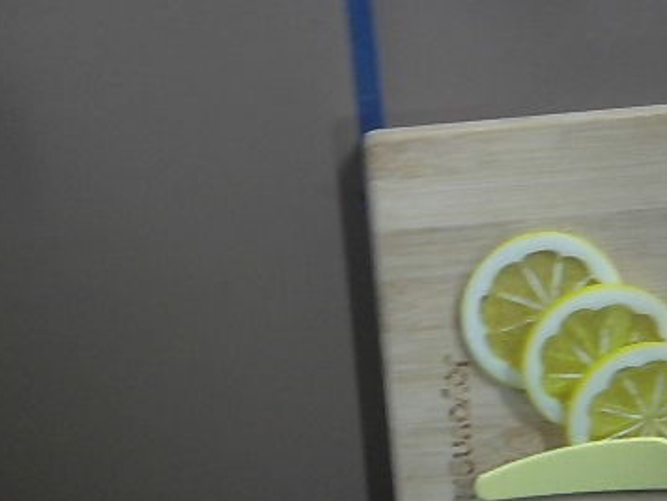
how far between the surface at (x=410, y=434) and the surface at (x=611, y=404)
A rough figure will do.
approx 74 mm
If I'm looking through this camera, how far away is the surface at (x=342, y=34)? A rough figure will do.
I'd say 316 mm.
Measure the surface at (x=413, y=150) to the surface at (x=630, y=221), straight line. A rough figure will do.
About 82 mm apart.
